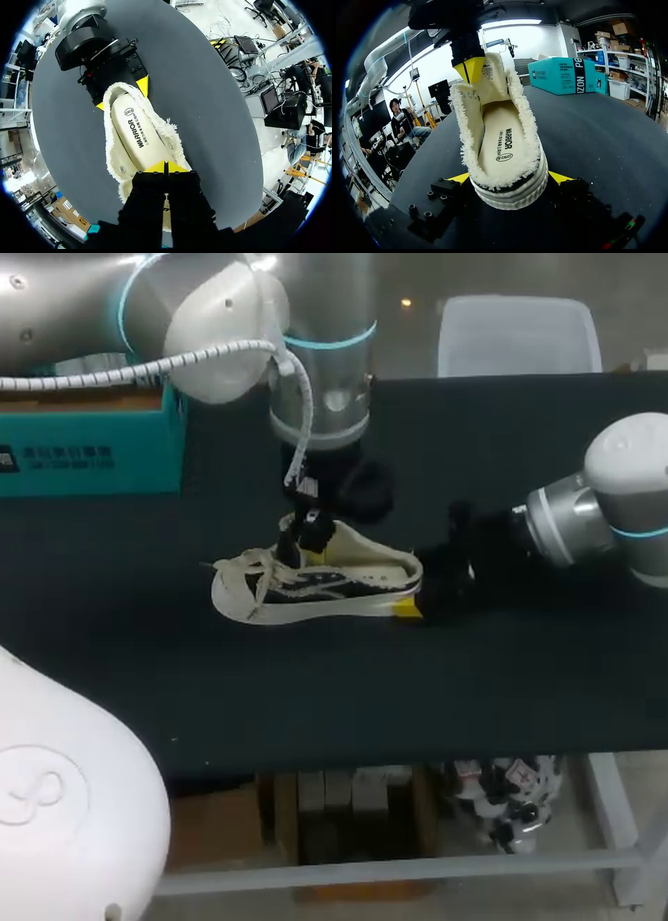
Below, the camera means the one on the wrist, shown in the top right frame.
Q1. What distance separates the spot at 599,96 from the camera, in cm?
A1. 29.6 centimeters.

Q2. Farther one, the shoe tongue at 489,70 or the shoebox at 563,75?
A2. The shoebox.

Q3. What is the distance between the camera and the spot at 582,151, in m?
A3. 0.113 meters.

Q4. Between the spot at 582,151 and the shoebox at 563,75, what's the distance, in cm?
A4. 32.7 centimeters.

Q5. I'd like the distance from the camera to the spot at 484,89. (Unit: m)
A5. 0.152 meters.

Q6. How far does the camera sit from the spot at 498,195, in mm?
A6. 58 millimeters.

